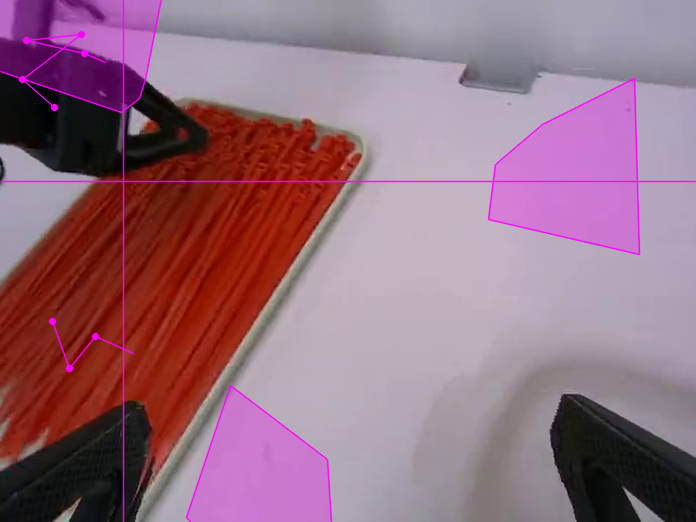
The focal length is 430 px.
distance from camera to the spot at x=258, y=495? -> ~9.9 inches
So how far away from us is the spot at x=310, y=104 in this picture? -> ~16.9 inches
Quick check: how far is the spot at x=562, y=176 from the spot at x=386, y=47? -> ~9.9 inches
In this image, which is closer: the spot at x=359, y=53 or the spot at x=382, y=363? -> the spot at x=382, y=363
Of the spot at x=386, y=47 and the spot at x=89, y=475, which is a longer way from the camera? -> the spot at x=386, y=47
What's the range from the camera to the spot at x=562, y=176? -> ~12.4 inches
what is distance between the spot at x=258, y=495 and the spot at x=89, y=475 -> ~8.0 inches
